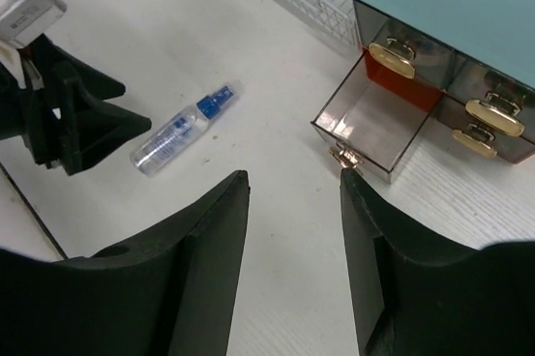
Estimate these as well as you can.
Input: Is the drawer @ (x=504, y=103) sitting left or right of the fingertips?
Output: Right, I think.
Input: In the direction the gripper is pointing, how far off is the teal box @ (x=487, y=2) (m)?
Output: The teal box @ (x=487, y=2): 0.136m.
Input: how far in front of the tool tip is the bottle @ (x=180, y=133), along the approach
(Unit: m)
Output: It's 0.188m.
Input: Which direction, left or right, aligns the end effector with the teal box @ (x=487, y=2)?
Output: My answer: right.
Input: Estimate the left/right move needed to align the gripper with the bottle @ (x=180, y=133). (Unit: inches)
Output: I'd say 5.3in to the left.
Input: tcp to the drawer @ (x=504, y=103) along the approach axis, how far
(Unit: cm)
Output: Roughly 8.9cm ahead of the tips.
